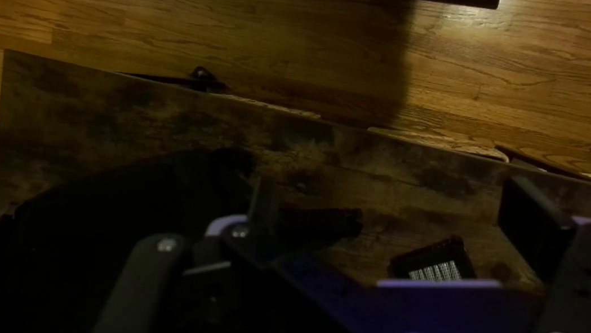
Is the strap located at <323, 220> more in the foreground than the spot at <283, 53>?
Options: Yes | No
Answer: Yes
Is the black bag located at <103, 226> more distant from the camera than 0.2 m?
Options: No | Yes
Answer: Yes
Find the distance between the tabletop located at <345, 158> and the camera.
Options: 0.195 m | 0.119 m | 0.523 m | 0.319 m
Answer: 0.523 m
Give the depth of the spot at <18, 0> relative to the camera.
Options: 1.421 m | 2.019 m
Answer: 1.421 m
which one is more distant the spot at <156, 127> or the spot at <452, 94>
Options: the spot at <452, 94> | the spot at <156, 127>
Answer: the spot at <452, 94>
